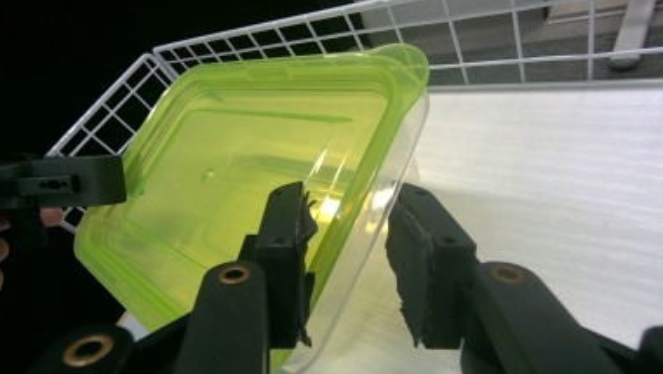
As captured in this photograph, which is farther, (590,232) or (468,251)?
(590,232)

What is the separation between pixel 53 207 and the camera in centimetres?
20.1

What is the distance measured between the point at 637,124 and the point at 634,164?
39 millimetres

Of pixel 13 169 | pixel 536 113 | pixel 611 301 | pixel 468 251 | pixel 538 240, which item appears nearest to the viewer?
pixel 468 251

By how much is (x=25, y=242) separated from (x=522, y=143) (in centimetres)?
39.6

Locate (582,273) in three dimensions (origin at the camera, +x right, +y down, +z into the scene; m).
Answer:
(0.183, 0.064, 0.281)

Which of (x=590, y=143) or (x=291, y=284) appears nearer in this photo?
(x=291, y=284)

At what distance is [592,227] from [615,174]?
0.158 ft

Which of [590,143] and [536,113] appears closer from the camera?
[590,143]

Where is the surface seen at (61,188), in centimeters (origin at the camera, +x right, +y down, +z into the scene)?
(-14.3, 0.1, 19.3)

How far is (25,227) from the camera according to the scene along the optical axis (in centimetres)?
20.9

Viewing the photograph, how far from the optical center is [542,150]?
347 millimetres

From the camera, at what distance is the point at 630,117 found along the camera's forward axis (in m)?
0.321

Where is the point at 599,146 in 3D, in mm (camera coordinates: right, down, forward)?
(222, -33, 322)

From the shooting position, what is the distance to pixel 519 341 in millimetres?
54

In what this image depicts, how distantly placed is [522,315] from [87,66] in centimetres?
93.6

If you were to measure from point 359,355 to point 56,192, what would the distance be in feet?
0.810

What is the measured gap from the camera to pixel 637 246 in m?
0.275

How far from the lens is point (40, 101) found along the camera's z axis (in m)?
0.747

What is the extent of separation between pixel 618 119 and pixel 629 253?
0.120 metres

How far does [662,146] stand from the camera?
29.8 centimetres

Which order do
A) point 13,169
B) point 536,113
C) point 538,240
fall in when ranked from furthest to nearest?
1. point 536,113
2. point 538,240
3. point 13,169

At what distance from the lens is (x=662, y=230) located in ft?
0.896
